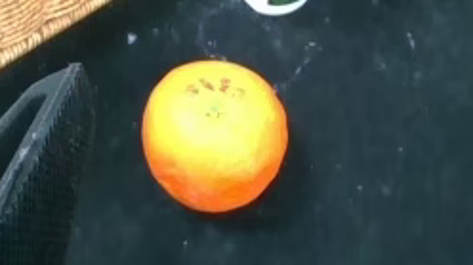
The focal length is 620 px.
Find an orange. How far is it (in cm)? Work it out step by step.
Position in the image: (214, 128)
Endpoints: (214, 61), (214, 212)
Size in the image = 212 − 61 = 151 px
Real size ≈ 7.3 cm
Distance from the camera = focal length × real size ÷ size in the image = 620 × 7.3 ÷ 151 = 30.0 cm
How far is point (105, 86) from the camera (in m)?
0.36
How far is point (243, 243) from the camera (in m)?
0.33
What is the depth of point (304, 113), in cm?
36.8
